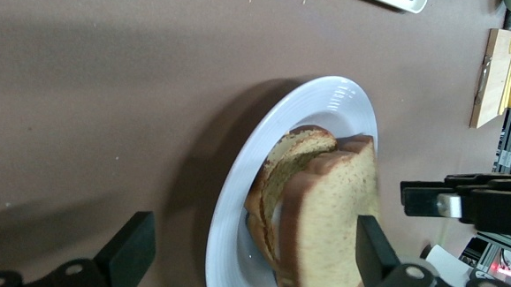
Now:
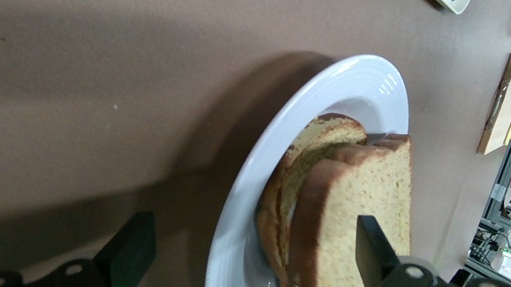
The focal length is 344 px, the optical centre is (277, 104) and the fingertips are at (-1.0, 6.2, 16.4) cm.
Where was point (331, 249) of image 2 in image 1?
[309, 245]
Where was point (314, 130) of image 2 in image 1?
[285, 144]
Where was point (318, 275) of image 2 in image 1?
[300, 267]
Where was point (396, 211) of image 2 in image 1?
[365, 203]
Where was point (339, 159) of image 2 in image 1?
[310, 170]
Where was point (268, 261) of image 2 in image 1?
[263, 256]
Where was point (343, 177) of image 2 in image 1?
[313, 186]
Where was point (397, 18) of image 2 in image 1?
[356, 29]
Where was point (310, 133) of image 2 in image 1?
[282, 148]
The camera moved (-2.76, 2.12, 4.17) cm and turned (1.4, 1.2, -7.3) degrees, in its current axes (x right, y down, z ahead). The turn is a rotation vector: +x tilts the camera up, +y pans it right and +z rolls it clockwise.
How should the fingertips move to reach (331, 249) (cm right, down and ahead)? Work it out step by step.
Match in image 1: (309, 245)
Lens distortion: small
With the camera's turn undone = (309, 245) rotated by (-1.4, -1.2, 7.3) degrees = (283, 257)
Parallax in x = 283 - 331 = -48 px
Pixels from centre = 283 - 277 = 6 px
Depth = (focal length * move right - pixels from centre * move ahead) / parallax = (344 * (-2.76) - 6 * 4.17) / (-48) = (-949.44 - 25.02) / (-48) = -974.46 / (-48) = 20.3 cm
Right of the camera = (x - centre x) * depth / focal length = (331 - 277) * 20.3 / 344 = 3.2 cm
Down from the camera = (y - centre y) * depth / focal length = (249 - 104) * 20.3 / 344 = 8.6 cm
From the fingertips = (right, down, depth) - fingertips = (3.2, 8.6, 20.3) - (-1.0, 6.2, 16.4) = (4.2, 2.4, 3.9) cm
Between the fingers? no
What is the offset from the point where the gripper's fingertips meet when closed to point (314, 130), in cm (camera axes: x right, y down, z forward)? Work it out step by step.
Match in image 1: (285, 144)
Lens distortion: small
With the camera's turn undone = (285, 144) rotated by (-1.4, -1.2, 7.3) degrees = (272, 153)
Parallax in x = 272 - 314 = -42 px
Pixels from centre = 272 - 277 = -5 px
Depth = (focal length * move right - pixels from centre * move ahead) / parallax = (344 * (-2.76) - (-5) * 4.17) / (-42) = (-949.44 - (-20.85)) / (-42) = -928.59 / (-42) = 22.1 cm
Right of the camera = (x - centre x) * depth / focal length = (314 - 277) * 22.1 / 344 = 2.4 cm
Down from the camera = (y - centre y) * depth / focal length = (130 - 104) * 22.1 / 344 = 1.7 cm
From the fingertips = (right, down, depth) - fingertips = (2.4, 1.7, 22.1) - (-1.0, 6.2, 16.4) = (3.4, -4.5, 5.7) cm
Between the fingers? no
